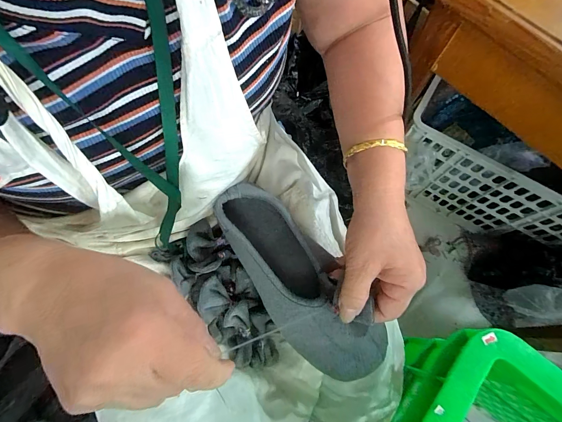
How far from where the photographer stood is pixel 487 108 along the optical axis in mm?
418

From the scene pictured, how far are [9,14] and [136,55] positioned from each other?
0.193 ft

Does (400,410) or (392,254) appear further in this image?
(400,410)

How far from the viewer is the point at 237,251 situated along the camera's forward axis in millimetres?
330

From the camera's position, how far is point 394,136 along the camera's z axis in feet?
0.896

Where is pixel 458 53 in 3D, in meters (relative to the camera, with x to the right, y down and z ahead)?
(0.239, -0.212, 0.400)

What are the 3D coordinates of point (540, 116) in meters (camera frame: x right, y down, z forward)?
(0.322, -0.117, 0.368)

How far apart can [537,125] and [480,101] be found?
0.076 metres

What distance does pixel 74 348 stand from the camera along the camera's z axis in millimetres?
155

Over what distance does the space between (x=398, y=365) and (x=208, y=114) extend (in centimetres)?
32.0

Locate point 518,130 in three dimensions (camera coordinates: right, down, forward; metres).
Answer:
(0.321, -0.109, 0.400)

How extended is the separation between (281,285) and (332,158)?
0.282 m

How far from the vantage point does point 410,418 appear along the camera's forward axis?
248mm

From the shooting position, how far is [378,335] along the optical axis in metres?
0.293

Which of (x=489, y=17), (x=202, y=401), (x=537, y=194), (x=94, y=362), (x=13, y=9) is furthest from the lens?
(x=537, y=194)

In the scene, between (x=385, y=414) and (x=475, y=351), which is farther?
(x=385, y=414)

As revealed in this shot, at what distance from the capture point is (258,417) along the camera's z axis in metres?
0.312

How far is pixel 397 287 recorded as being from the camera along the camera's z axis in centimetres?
25.1

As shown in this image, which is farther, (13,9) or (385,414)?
(385,414)

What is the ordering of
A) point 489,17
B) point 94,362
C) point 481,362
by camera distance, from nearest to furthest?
1. point 94,362
2. point 481,362
3. point 489,17

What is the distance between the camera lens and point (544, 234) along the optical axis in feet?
2.345

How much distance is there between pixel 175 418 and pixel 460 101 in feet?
2.460

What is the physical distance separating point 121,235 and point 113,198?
111 millimetres
